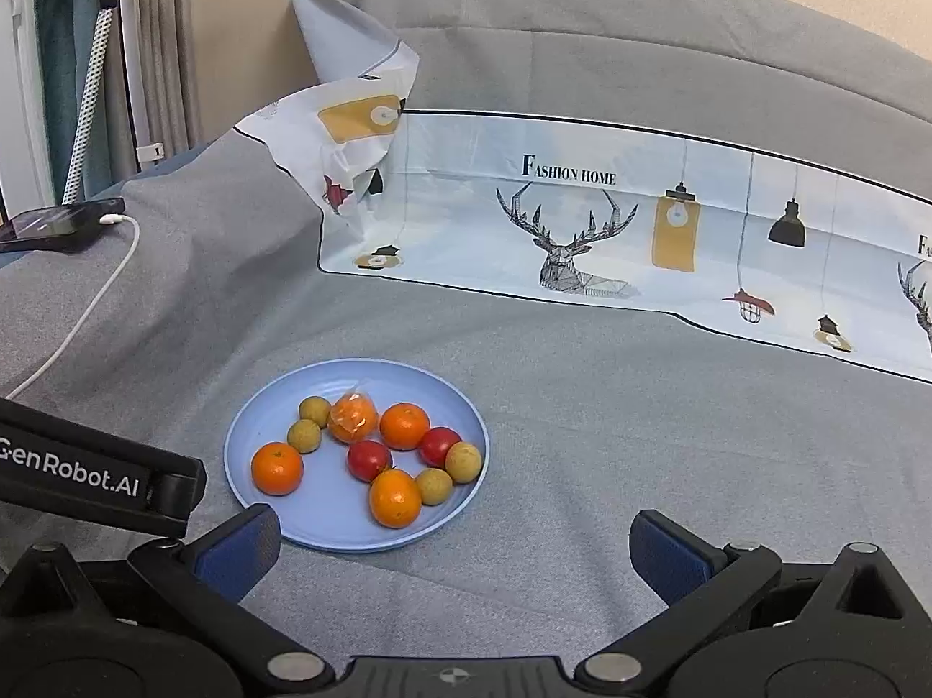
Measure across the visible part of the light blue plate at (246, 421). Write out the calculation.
Actual span ~ 19.9 cm
Edges: (227, 480), (487, 431)
Span in pixels = sqrt((487 - 227)**2 + (480 - 431)**2) = 265 px
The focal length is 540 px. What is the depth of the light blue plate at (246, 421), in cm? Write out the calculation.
Distance from the camera = focal length * actual span / span in pixels = 540 * 19.9 / 265 = 40.6 cm
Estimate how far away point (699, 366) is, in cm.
52.8
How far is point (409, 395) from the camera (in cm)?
45.6
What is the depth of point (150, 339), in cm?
37.8
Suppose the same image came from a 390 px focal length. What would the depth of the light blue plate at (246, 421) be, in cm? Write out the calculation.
Distance from the camera = focal length * actual span / span in pixels = 390 * 19.9 / 265 = 29.3 cm
